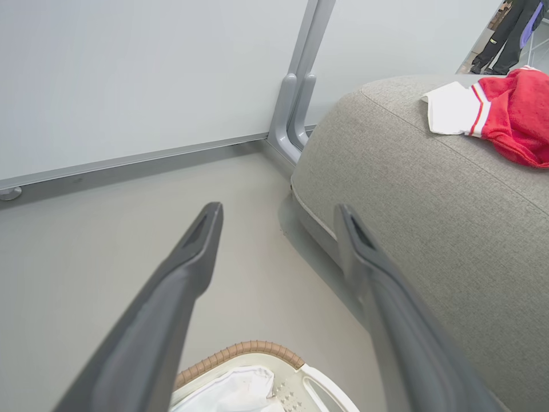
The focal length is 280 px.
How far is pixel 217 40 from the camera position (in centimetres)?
47.8

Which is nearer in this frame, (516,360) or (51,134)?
(516,360)

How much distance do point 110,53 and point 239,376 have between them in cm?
46.2

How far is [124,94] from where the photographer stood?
443 mm

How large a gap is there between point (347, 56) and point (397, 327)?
0.796 meters

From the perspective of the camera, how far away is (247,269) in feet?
1.683

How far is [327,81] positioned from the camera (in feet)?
2.431

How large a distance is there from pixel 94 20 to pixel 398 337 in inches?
18.98

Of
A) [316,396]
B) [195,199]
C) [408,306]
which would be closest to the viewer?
[408,306]

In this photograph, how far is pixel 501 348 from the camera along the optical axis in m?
0.325

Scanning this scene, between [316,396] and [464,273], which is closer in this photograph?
[316,396]

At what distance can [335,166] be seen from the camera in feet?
1.412

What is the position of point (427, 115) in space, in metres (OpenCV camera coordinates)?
(0.204, -0.120, 0.367)

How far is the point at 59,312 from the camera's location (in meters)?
0.379

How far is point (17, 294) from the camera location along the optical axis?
1.238 feet

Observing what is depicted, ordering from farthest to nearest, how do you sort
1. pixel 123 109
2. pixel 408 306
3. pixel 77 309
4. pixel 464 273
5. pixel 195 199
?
pixel 195 199, pixel 123 109, pixel 77 309, pixel 464 273, pixel 408 306

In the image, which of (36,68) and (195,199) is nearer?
(36,68)

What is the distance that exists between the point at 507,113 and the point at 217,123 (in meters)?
0.498

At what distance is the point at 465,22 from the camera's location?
0.965 m

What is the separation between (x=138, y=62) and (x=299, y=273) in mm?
458

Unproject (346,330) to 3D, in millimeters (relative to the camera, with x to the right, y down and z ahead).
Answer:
(124, 213, 483)

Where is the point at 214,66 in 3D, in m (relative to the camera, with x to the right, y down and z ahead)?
(-0.112, -0.261, 0.509)

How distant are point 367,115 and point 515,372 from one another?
36.7 centimetres
